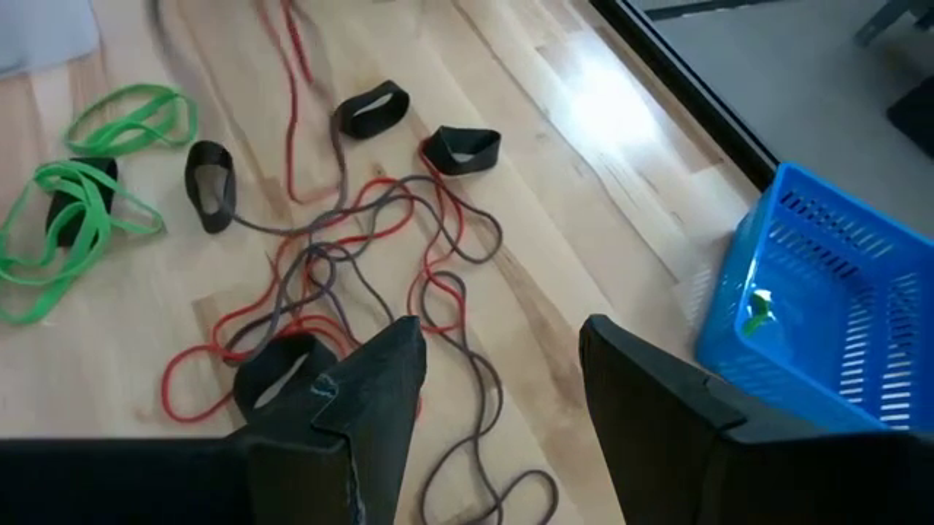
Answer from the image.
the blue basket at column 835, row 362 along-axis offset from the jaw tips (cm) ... 16.5
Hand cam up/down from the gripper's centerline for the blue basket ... down
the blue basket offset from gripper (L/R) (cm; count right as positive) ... 22.9
